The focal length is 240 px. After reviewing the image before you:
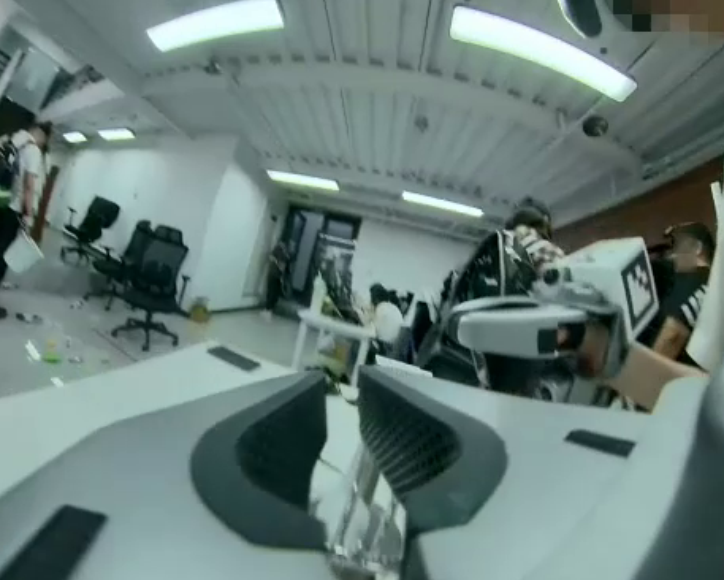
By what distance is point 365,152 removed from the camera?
303.8cm

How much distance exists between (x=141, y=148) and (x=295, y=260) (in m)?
3.643

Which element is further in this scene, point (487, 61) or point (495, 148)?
point (495, 148)

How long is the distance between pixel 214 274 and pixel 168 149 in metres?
2.223

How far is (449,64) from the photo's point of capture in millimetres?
1379

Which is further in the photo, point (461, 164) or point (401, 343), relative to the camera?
point (461, 164)

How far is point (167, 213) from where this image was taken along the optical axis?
109.13 inches

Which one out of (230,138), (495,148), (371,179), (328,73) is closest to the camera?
(328,73)

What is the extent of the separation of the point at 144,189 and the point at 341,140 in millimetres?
3243

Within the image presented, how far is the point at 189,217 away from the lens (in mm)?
2807

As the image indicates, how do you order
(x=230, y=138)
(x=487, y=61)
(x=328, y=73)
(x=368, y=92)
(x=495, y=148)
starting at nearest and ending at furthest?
(x=487, y=61), (x=328, y=73), (x=368, y=92), (x=495, y=148), (x=230, y=138)

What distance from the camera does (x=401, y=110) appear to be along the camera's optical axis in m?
2.050

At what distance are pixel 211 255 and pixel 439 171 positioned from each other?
11.838ft

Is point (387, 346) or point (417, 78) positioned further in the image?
point (387, 346)

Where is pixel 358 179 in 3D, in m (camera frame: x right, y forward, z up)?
(-0.032, 3.616, 1.784)

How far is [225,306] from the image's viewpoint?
3825mm

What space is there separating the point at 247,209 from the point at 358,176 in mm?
1979

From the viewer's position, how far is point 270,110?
227.5cm

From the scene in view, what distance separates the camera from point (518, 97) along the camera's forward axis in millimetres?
1535

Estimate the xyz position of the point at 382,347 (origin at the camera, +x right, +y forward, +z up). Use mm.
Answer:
(203, 2352, -567)

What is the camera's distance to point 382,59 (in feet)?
4.755

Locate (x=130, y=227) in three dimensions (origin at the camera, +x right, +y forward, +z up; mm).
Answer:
(-3666, 2724, 870)

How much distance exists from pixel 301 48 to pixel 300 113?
0.958 m
